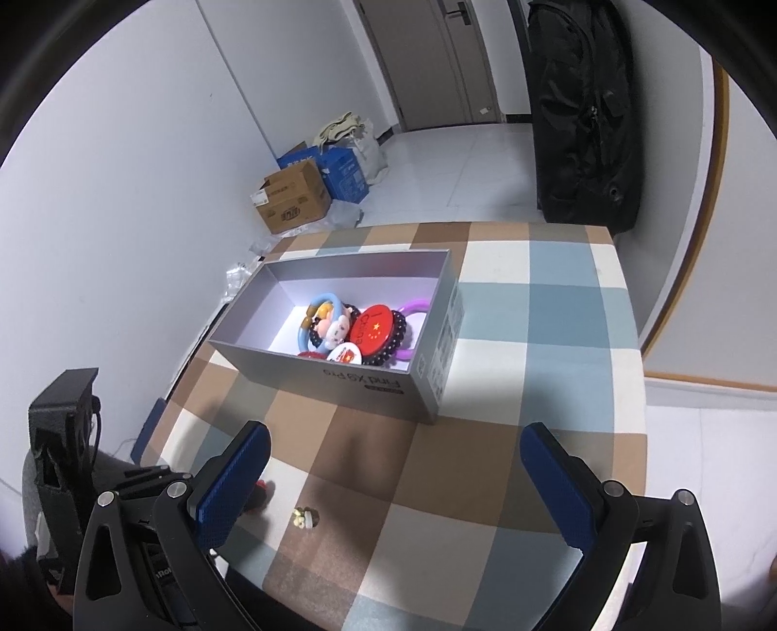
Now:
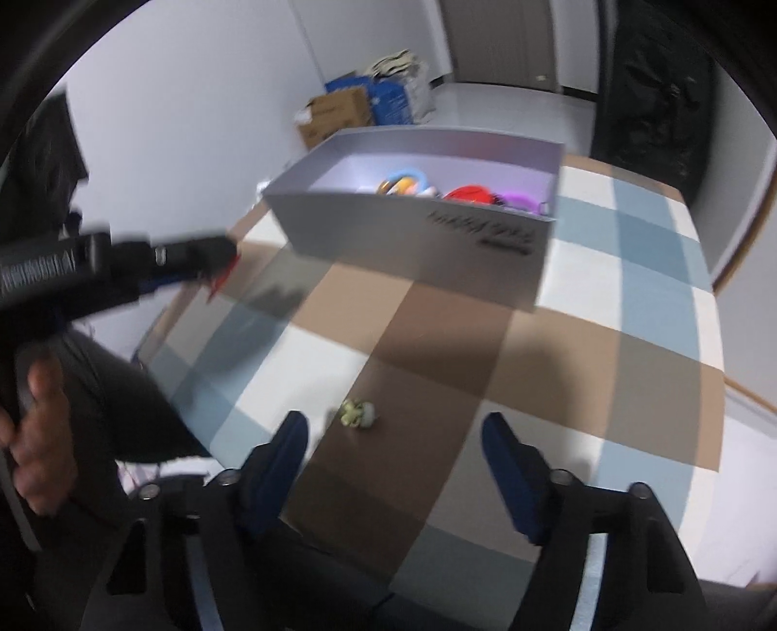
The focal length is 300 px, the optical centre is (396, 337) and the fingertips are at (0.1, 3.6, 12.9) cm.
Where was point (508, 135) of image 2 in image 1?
[402, 251]
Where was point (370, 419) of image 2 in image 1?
[311, 523]
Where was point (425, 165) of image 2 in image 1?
[341, 286]
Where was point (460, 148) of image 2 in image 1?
[366, 269]
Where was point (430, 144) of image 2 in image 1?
[342, 268]
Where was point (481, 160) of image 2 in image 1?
[385, 276]
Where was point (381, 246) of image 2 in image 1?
[304, 384]
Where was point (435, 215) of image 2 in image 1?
[326, 371]
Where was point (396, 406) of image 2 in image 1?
[331, 511]
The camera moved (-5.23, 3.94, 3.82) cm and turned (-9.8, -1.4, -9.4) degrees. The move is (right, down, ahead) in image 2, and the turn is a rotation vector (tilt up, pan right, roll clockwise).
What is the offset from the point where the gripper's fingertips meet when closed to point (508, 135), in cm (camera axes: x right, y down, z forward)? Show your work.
Match in image 1: (402, 251)
Lens distortion: too large to triangulate
Depth ≈ 15.0 cm
Right of the camera ≈ 7.2 cm
Down from the camera ≈ -13.0 cm
From the fingertips = (right, down, depth) - fingertips = (7.2, -13.0, 15.0) - (0.1, 3.6, 12.9) = (7.1, -16.6, 2.1) cm
Between the fingers? no
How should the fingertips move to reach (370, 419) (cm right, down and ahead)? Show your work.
Match in image 1: (311, 523)
Lens distortion: too large to triangulate
Depth ≈ 13.1 cm
Right of the camera = (x - centre x) × depth / focal length = (370 - 396) × 13.1 / 300 = -1.1 cm
Down from the camera = (y - centre y) × depth / focal length = (419 - 337) × 13.1 / 300 = 3.6 cm
From the fingertips = (right, down, depth) - fingertips = (-1.1, 3.6, 13.1) - (0.1, 3.6, 12.9) = (-1.2, 0.0, 0.2) cm
Between the fingers? yes
